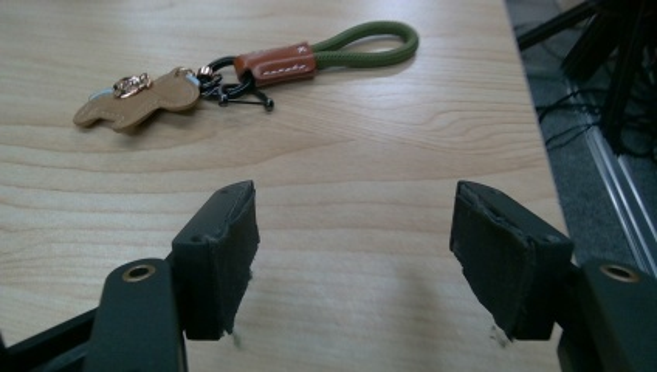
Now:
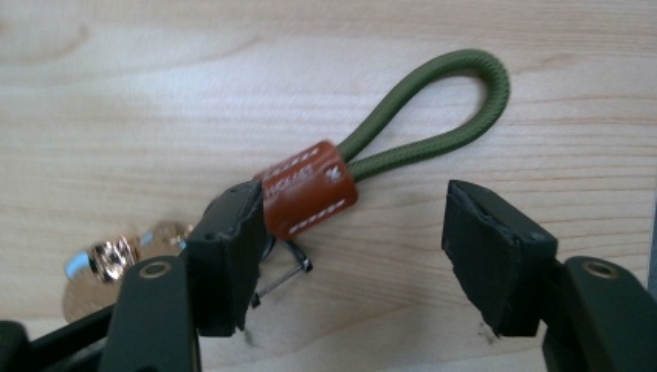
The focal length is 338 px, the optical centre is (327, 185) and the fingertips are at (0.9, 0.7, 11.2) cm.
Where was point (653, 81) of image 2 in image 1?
[508, 46]
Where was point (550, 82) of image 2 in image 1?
[444, 42]
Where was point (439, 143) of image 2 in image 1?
[377, 57]
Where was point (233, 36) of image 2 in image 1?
[257, 11]
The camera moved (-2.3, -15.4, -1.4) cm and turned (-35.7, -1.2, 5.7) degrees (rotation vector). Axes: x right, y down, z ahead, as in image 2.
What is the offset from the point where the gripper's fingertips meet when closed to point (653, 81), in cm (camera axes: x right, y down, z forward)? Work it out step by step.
Match in image 1: (508, 46)
Lens distortion: small
With the camera's turn undone = (508, 46) rotated by (35.7, 1.2, -5.7) degrees = (625, -410)
Parallax in y = -410 - 81 = -491 px
Pixels from centre = -410 - 185 = -595 px
Depth = (focal length * move down - pixels from centre * move ahead) / parallax = (338 * (-15.4) - (-595) * (-1.4)) / (-491) = (-5205.2 - 833) / (-491) = -6038.2 / (-491) = 12.3 cm
Right of the camera = (x - centre x) * depth / focal length = (653 - 327) * 12.3 / 338 = 11.9 cm
Down from the camera = (y - centre y) * depth / focal length = (81 - 185) * 12.3 / 338 = -3.8 cm
From the fingertips = (right, down, depth) - fingertips = (11.9, -3.8, 12.3) - (0.9, 0.7, 11.2) = (11.0, -4.5, 1.1) cm
Between the fingers? no
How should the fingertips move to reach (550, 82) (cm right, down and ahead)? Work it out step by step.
Match in image 1: (444, 42)
Lens distortion: small
With the camera's turn undone = (444, 42) rotated by (35.7, 1.2, -5.7) degrees = (507, -403)
Parallax in y = -403 - 82 = -485 px
Pixels from centre = -403 - 185 = -588 px
Depth = (focal length * move down - pixels from centre * move ahead) / parallax = (338 * (-15.4) - (-588) * (-1.4)) / (-485) = (-5205.2 - 823.2) / (-485) = -6028.4 / (-485) = 12.4 cm
Right of the camera = (x - centre x) * depth / focal length = (550 - 327) * 12.4 / 338 = 8.2 cm
Down from the camera = (y - centre y) * depth / focal length = (82 - 185) * 12.4 / 338 = -3.8 cm
From the fingertips = (right, down, depth) - fingertips = (8.2, -3.8, 12.4) - (0.9, 0.7, 11.2) = (7.3, -4.5, 1.2) cm
Between the fingers? no
